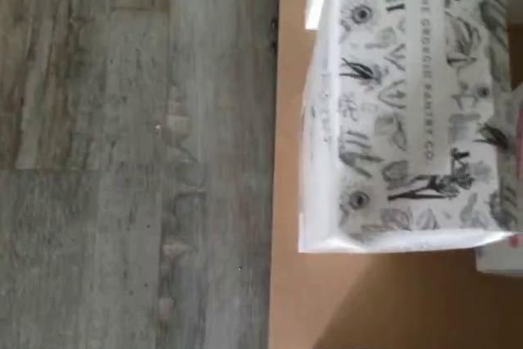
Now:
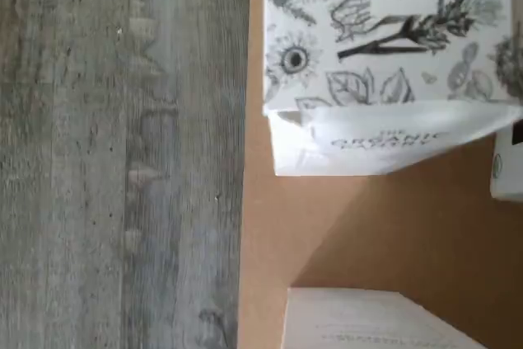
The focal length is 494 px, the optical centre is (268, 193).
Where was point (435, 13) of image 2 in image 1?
[449, 174]
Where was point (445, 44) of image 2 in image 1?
[457, 194]
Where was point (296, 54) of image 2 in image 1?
[360, 197]
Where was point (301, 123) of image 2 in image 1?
[362, 240]
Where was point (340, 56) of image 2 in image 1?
[389, 199]
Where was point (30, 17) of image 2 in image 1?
[80, 114]
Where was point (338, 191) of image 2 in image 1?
[351, 266]
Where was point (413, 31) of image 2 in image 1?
[436, 185]
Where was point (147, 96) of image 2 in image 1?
[181, 181]
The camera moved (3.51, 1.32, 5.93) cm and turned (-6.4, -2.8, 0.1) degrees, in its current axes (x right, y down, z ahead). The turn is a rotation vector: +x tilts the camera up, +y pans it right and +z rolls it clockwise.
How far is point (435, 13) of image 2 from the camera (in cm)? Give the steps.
In image 1: (449, 174)
Lens distortion: small
Corrected for the turn = (449, 174) rotated by (6.4, 2.8, -0.1) degrees = (479, 117)
Parallax in y = 117 - 13 = 104 px
Pixels from centre = 117 - 193 = -76 px
Depth = (focal length * move down - pixels from centre * move ahead) / parallax = (494 * 1.32 - (-76) * 5.93) / 104 = (652.08 - (-450.68)) / 104 = 1102.76 / 104 = 10.6 cm
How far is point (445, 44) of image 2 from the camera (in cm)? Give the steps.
In image 1: (457, 194)
Lens distortion: small
Corrected for the turn = (457, 194) rotated by (6.4, 2.8, -0.1) degrees = (486, 138)
Parallax in y = 138 - 44 = 94 px
Pixels from centre = 138 - 193 = -55 px
Depth = (focal length * move down - pixels from centre * move ahead) / parallax = (494 * 1.32 - (-55) * 5.93) / 94 = (652.08 - (-326.15)) / 94 = 978.23 / 94 = 10.4 cm
